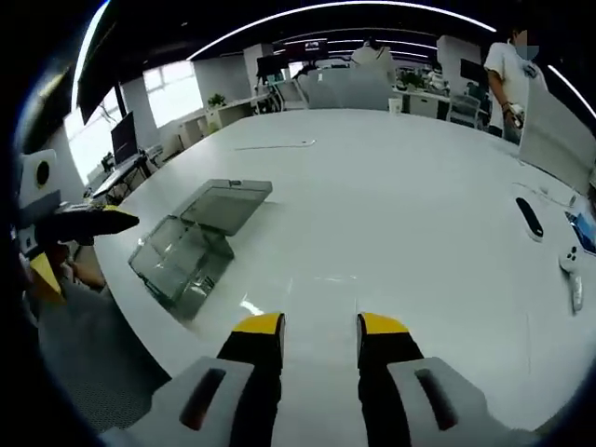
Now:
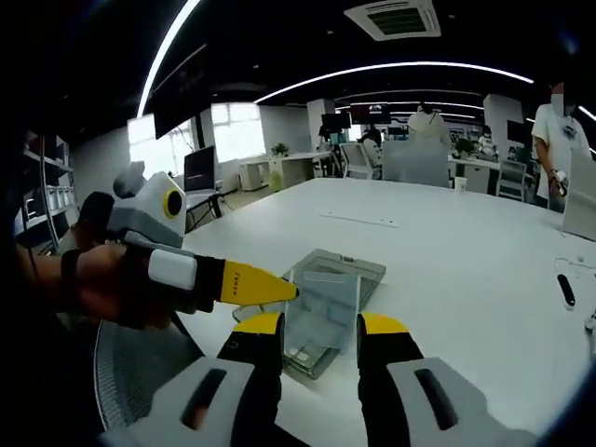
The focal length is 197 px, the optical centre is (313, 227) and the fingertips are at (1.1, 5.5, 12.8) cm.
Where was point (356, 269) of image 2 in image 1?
[243, 191]
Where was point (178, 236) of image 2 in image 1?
[52, 204]
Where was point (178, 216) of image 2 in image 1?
[47, 184]
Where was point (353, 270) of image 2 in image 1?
[240, 193]
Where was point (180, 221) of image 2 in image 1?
[50, 189]
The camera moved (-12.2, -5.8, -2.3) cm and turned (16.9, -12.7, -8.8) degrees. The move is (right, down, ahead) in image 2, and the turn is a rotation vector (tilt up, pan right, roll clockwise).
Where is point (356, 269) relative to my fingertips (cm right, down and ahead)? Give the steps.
Same point in image 1: (243, 191)
Lens distortion: small
Without the rotation = (243, 191) rotated by (-16.9, 12.7, 8.8) degrees = (292, 244)
Shift in x = 292 - 356 = -64 px
Pixels from centre = 292 - 313 = -21 px
Depth = (focal length * move right - pixels from centre * move ahead) / shift = (197 * (-12.2) - (-21) * (-2.3)) / (-64) = (-2403.4 - 48.3) / (-64) = -2451.7 / (-64) = 38.3 cm
Right of the camera ~ 8.5 cm
Down from the camera ~ 8.4 cm
From the fingertips = (right, down, depth) - fingertips = (8.5, 8.4, 38.3) - (1.1, 5.5, 12.8) = (7.4, 2.9, 25.5) cm
Between the fingers? no
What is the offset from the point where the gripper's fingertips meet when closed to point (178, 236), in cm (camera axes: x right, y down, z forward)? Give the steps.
Same point in image 1: (52, 204)
Lens distortion: too large to triangulate
Estimated depth ~ 15.3 cm
Right of the camera ~ -12.7 cm
Down from the camera ~ 0.8 cm
From the fingertips = (right, down, depth) - fingertips = (-12.7, 0.8, 15.3) - (1.1, 5.5, 12.8) = (-13.8, -4.7, 2.5) cm
Between the fingers? no
